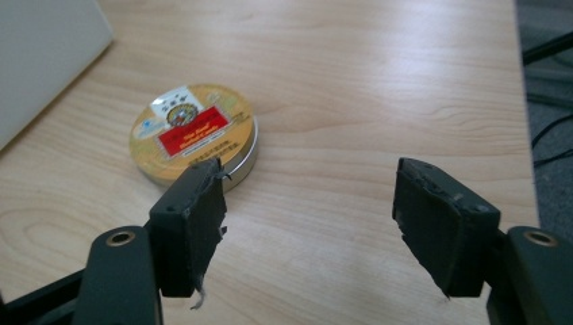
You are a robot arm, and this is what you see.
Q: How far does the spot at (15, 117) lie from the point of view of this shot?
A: about 190 millimeters
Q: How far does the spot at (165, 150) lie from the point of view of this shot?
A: about 154 millimeters
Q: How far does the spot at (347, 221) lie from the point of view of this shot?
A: about 151 millimeters
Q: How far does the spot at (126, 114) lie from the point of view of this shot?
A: about 204 millimeters
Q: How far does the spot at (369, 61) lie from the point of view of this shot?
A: about 218 millimeters
